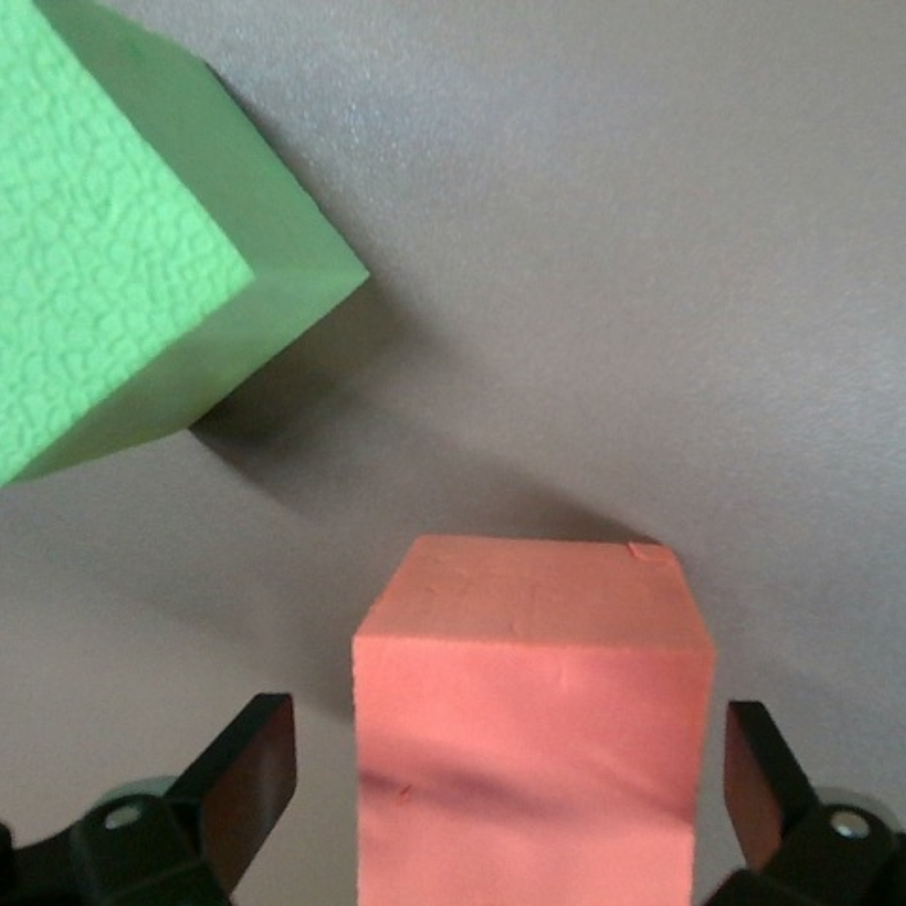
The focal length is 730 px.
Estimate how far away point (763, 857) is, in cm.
11.9
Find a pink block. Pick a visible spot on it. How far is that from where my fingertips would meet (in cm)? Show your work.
Where the fingertips would meet: pixel (511, 737), depth ≈ 16.4 cm
Pink block: pixel (533, 674), depth ≈ 12.4 cm
Forward = object depth - fingertip depth = 12.4 - 16.4 = -4.0 cm
Right of the fingertips ≈ 0.6 cm
Down from the fingertips ≈ -2.6 cm
Straight-line distance = √(forward² + right² + down²) = √((-4.0)² + 0.6² + (-2.6)²) = 4.8 cm
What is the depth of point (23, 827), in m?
0.204
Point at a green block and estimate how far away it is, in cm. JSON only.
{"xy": [138, 253], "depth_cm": 11.2}
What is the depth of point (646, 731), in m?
0.125
